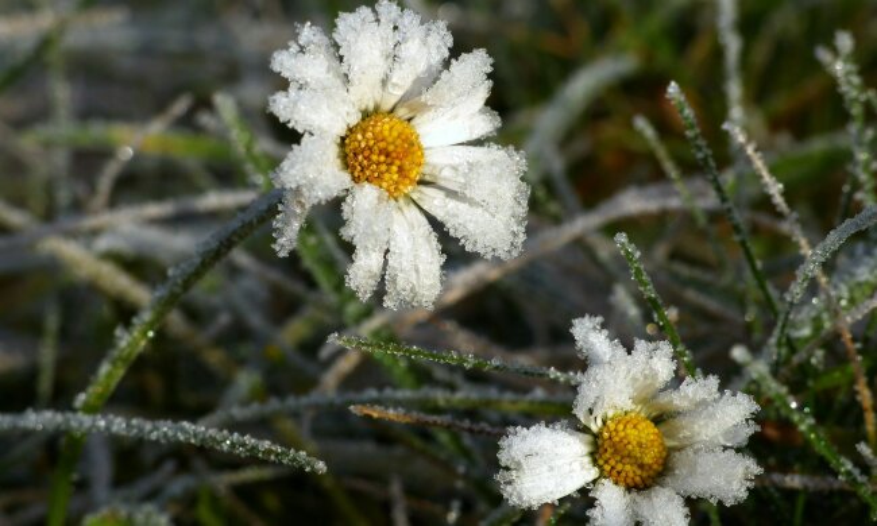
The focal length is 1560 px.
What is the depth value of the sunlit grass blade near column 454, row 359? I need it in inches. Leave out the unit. 5.5
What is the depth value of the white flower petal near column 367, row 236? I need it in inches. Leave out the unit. 5.2
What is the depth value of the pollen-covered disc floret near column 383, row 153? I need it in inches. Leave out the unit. 5.3
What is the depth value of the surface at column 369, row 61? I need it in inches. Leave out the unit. 5.3
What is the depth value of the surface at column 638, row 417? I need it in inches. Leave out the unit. 5.4
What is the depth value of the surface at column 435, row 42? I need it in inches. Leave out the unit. 5.4
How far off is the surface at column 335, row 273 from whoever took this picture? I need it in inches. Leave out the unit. 6.8
